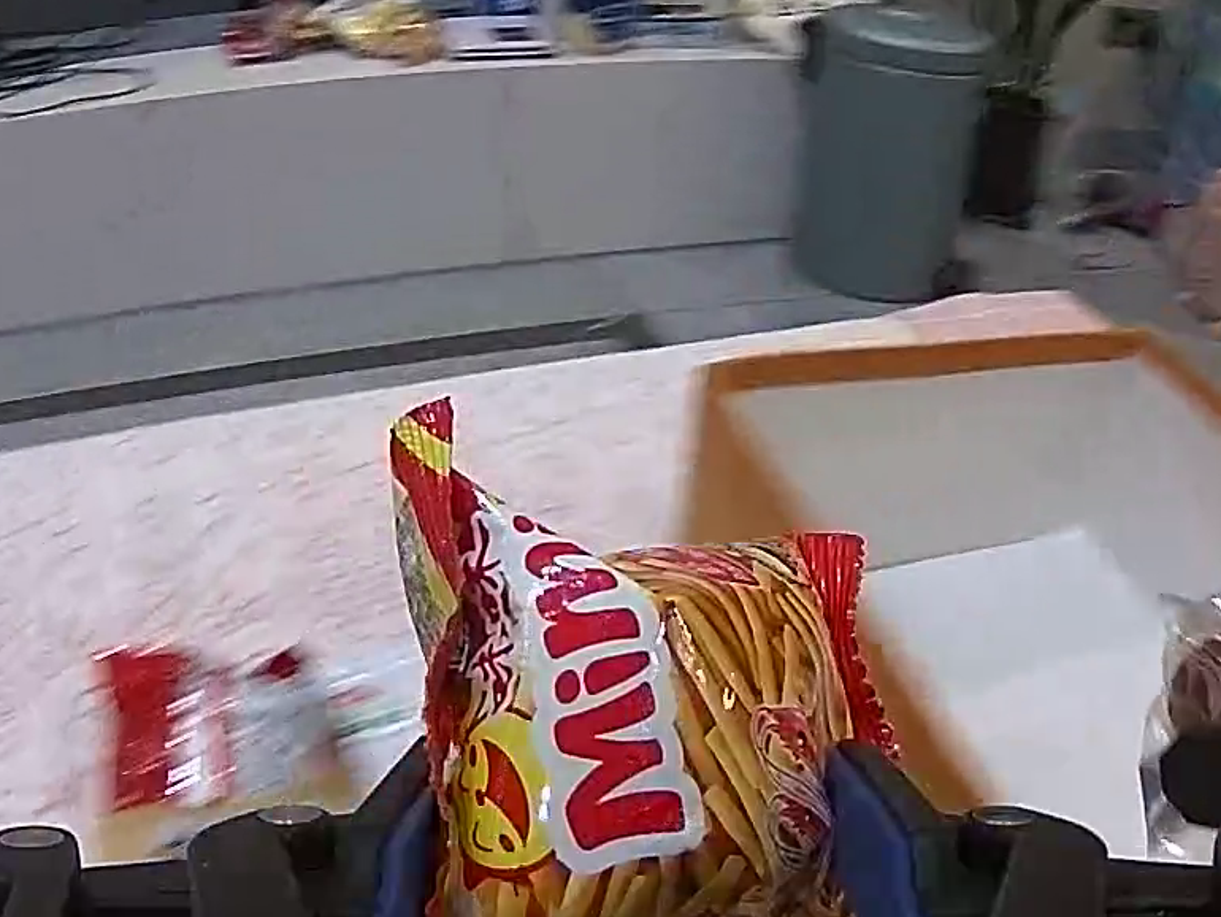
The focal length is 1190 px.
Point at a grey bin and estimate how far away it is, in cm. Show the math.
Position in the image: (888, 149)
Opposite edges: (796, 144), (971, 163)
Size in pixels = √((971 - 796)² + (163 - 144)²) = 176 px
Physical size ≈ 25.2 cm
Depth = focal length · physical size / size in pixels = 1190 · 25.2 / 176 = 170.4 cm
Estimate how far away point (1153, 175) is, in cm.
225.9
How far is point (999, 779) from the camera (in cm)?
42.0
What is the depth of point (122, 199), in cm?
140.3
